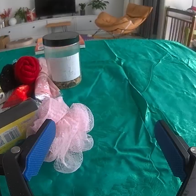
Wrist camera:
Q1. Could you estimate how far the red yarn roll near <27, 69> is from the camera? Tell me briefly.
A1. 25.5 centimeters.

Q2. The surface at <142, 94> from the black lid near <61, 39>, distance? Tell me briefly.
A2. Close to 20.5 centimeters.

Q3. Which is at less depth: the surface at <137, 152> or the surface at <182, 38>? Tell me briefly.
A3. It looks like the surface at <137, 152> is nearer.

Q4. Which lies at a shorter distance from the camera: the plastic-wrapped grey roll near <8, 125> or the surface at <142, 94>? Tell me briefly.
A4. The plastic-wrapped grey roll near <8, 125> is in front.

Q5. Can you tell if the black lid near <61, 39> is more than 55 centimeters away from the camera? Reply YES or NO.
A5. NO

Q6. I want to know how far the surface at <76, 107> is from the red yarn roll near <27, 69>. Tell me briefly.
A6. The distance is about 14.8 centimeters.

